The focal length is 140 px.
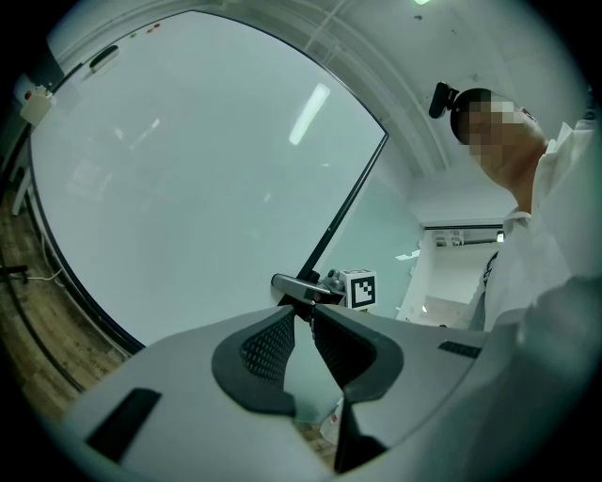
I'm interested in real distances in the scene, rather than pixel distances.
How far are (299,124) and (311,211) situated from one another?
21.7 centimetres

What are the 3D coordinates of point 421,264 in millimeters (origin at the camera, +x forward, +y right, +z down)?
(2095, 2110, 485)

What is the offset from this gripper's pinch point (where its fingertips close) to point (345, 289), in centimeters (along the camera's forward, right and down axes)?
(12.7, 6.6, 3.9)

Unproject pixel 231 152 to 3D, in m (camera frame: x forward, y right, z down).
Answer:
(0.240, -0.140, -0.165)

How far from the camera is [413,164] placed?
176.6cm

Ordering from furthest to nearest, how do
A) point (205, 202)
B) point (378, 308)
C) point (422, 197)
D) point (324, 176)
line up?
point (422, 197)
point (378, 308)
point (324, 176)
point (205, 202)

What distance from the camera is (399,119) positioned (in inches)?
52.43

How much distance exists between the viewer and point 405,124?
1.34 metres

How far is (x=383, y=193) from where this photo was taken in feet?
4.18

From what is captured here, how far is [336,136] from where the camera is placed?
1.090 feet

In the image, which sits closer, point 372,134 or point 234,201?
point 234,201

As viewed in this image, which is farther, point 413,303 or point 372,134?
point 413,303

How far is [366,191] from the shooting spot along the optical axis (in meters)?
1.22

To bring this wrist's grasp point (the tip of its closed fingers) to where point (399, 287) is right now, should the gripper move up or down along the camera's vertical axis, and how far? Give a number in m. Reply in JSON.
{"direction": "down", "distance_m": 0.440}

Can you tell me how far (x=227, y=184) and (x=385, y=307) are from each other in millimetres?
1486

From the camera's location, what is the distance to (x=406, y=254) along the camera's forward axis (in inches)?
49.40

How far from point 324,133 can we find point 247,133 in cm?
19.0

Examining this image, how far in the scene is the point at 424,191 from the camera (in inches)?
61.73

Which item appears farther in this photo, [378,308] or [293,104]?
[378,308]

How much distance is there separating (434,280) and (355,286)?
3.54m

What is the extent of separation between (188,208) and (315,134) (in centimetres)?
32.7

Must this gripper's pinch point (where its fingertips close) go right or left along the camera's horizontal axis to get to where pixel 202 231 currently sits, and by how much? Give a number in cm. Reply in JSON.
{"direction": "left", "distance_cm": 19.0}

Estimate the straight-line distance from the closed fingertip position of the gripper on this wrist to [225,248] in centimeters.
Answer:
20.7

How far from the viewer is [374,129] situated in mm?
401

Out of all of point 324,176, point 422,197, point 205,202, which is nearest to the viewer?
point 205,202

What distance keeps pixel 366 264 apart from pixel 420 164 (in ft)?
5.96

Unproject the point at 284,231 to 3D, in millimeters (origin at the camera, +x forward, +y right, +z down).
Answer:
(287, -38, -12)
